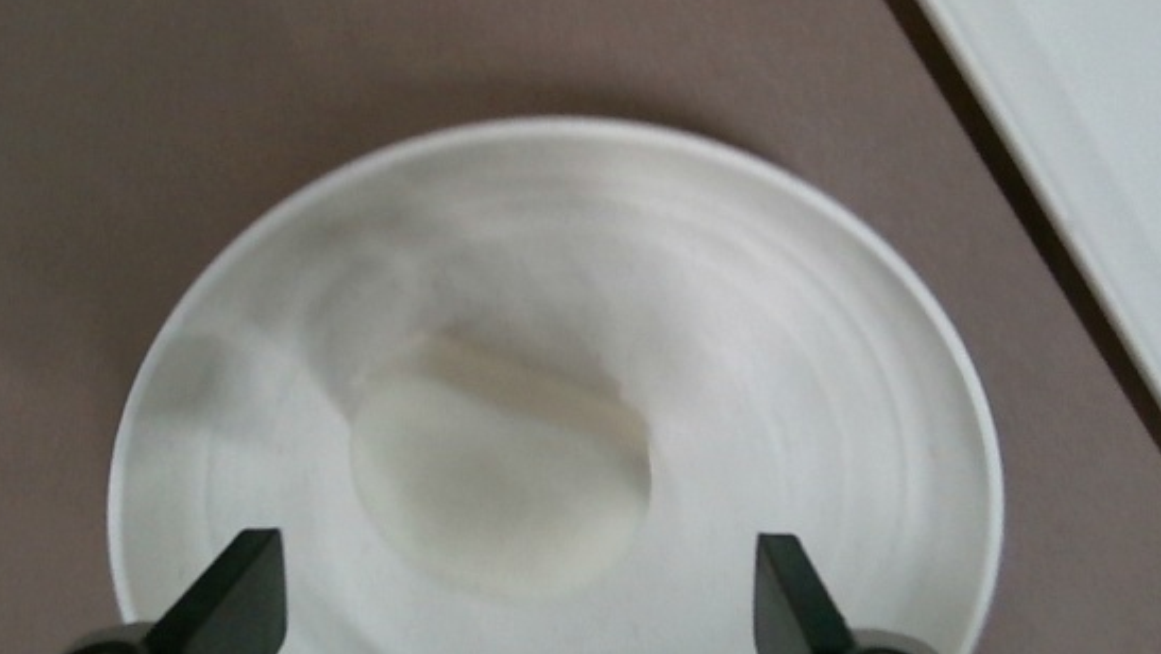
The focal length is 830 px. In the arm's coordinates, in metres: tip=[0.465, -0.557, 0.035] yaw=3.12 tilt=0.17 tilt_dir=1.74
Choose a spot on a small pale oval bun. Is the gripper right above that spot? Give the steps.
Small pale oval bun: at (501, 466)
Where the gripper would land: (523, 495)
Offset right in the image ~ -0.004 m
Offset up in the image ~ 0.008 m
Image right, in the arm's axes = (cos(yaw), sin(yaw)) = (cos(3.12), sin(3.12)) = (-1.000, 0.022)
Image up, in the arm's axes = (-sin(yaw), cos(yaw)) = (-0.022, -1.000)
Move = offset right * image right + offset up * image up = -0.004 * (-1.000, 0.022) + 0.008 * (-0.022, -1.000) = (0.004, -0.008) m
Target = tip + move = (0.465, -0.557) + (0.004, -0.008) = (0.469, -0.565) m
Length of the move = sqrt(0.004**2 + (-0.008)**2) = 0.009 m
Lined up (within 0.02 m)? 0.009 < 0.02, so yes
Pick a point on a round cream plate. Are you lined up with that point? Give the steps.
Round cream plate: at (881, 391)
Where the gripper would land: (523, 495)
Offset right in the image ~ 0.083 m
Offset up in the image ~ 0.026 m
Image right, in the arm's axes = (cos(yaw), sin(yaw)) = (cos(3.12), sin(3.12)) = (-1.000, 0.022)
Image up, in the arm's axes = (-sin(yaw), cos(yaw)) = (-0.022, -1.000)
Move = offset right * image right + offset up * image up = 0.083 * (-1.000, 0.022) + 0.026 * (-0.022, -1.000) = (-0.084, -0.024) m
Target = tip + move = (0.465, -0.557) + (-0.084, -0.024) = (0.381, -0.581) m
Length of the move = sqrt((-0.084)**2 + (-0.024)**2) = 0.087 m
Lined up (within 0.02 m)? 0.087 >= 0.02, so no
